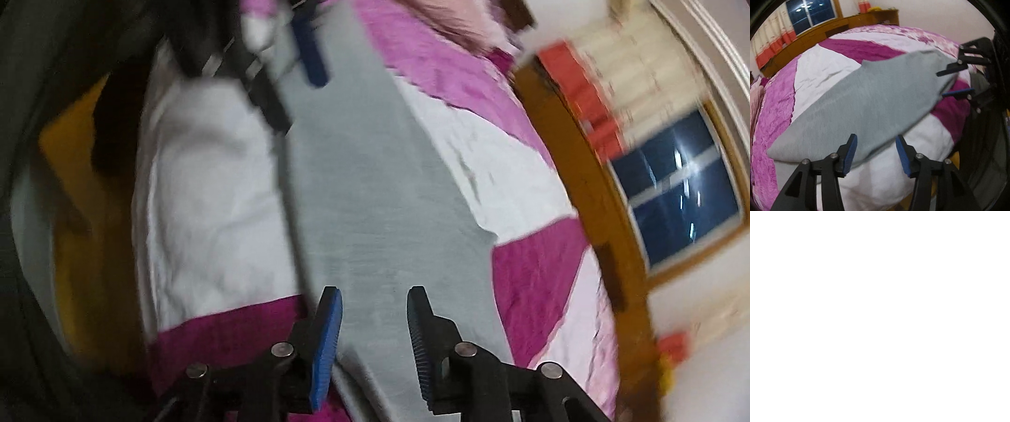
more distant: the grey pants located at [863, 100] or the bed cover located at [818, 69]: The bed cover.
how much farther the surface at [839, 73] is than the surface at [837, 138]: 0.139m.
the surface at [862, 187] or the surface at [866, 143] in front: The surface at [862, 187].
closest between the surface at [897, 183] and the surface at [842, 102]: The surface at [897, 183].
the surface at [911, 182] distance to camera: 0.114m.
